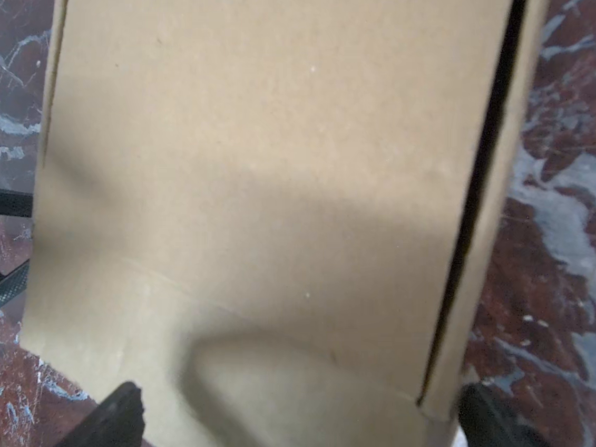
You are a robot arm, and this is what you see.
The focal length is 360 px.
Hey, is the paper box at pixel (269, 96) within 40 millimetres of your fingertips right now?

No

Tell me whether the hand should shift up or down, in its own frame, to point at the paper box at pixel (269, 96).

Up

